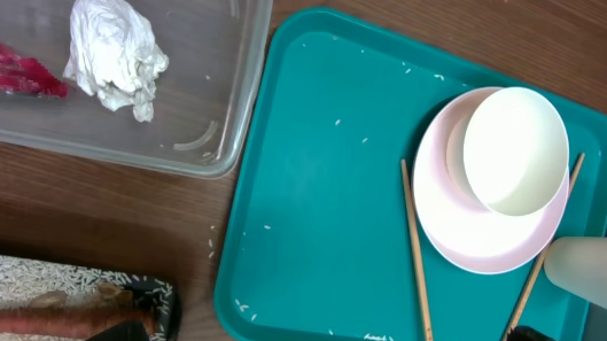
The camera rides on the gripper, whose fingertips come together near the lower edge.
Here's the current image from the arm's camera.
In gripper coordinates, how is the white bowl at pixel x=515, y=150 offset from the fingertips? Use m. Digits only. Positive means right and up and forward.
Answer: +0.195, -0.044, +0.302
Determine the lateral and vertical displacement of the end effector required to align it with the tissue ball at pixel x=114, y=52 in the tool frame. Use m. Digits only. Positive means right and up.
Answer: -0.146, +0.057
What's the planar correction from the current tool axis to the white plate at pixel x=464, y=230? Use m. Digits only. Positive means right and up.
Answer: +0.140, -0.117
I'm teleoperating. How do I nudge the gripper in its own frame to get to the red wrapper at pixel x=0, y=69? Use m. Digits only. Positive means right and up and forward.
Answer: -0.219, +0.047, +0.191
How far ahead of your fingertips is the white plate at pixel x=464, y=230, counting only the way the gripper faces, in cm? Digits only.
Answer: 26.4
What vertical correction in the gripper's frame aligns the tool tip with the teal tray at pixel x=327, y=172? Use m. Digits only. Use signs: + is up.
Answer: -0.051
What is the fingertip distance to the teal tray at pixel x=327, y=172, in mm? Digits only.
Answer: 259
